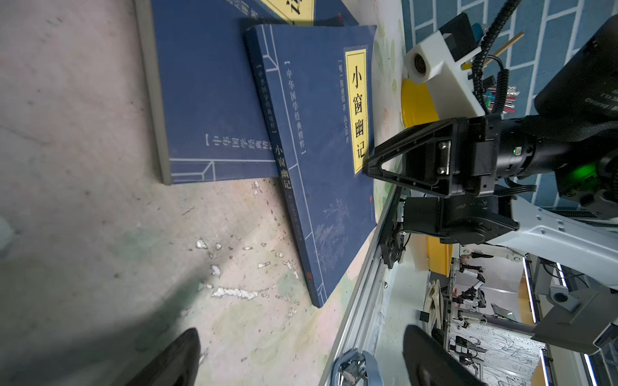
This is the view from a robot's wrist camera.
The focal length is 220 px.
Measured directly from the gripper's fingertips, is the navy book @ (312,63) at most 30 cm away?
yes
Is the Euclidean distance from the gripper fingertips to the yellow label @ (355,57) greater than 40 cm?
no
